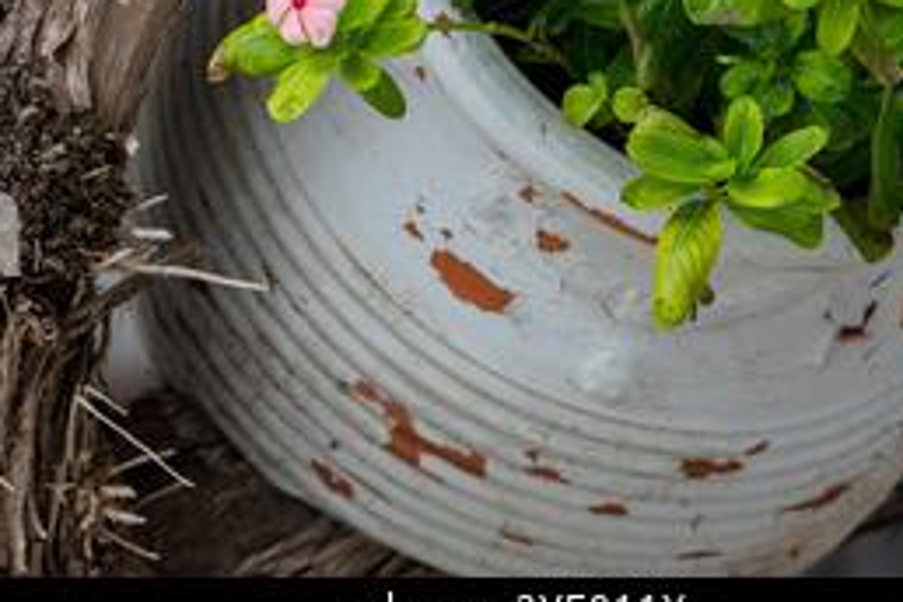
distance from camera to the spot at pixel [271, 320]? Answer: about 4.8 feet
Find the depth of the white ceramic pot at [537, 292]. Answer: about 4.6 feet
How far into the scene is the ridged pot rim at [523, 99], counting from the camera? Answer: about 4.6 feet
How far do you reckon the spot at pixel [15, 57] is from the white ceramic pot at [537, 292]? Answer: about 0.7 feet
